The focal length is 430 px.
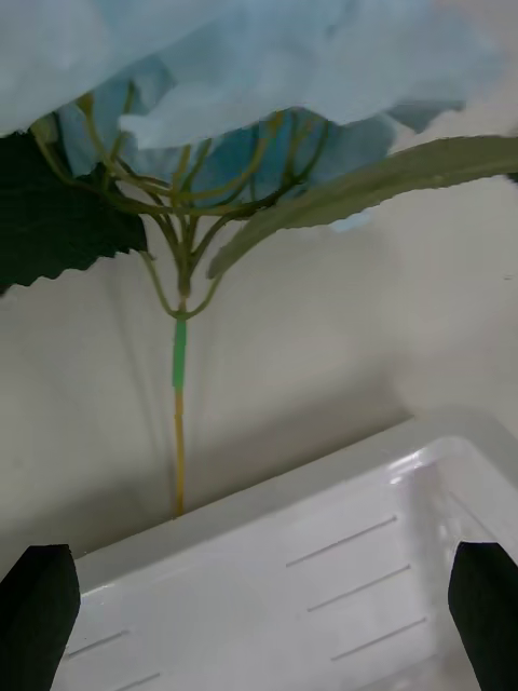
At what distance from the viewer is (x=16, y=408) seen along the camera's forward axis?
0.20m

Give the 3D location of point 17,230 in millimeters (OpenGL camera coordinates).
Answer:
(-82, 41, -147)

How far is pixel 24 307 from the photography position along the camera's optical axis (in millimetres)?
181

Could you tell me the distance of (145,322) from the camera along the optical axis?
7.57 inches

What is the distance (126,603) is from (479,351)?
248mm

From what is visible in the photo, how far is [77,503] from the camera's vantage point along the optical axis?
0.22 meters

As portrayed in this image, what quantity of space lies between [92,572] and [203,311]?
0.460 ft

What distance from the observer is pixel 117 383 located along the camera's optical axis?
20.1cm

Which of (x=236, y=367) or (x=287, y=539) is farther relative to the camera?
(x=287, y=539)

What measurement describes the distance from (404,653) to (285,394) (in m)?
0.25

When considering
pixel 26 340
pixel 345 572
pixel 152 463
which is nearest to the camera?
pixel 26 340

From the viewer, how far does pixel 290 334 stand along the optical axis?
206 mm

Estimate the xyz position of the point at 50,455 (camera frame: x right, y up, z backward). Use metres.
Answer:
(-0.101, -0.054, -0.209)

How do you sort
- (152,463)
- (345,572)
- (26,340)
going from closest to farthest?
(26,340)
(152,463)
(345,572)

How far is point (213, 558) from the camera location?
0.25 m

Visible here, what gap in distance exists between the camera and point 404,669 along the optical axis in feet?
1.05

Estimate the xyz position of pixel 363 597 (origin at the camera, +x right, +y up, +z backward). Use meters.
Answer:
(0.073, -0.168, -0.282)

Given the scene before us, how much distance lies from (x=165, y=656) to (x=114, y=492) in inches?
5.16

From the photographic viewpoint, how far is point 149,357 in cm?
19.9

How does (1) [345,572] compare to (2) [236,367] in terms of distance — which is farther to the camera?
(1) [345,572]

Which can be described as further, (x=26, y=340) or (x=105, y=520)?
(x=105, y=520)

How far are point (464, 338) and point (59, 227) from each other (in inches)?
7.81

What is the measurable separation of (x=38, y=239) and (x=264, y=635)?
27.6 cm
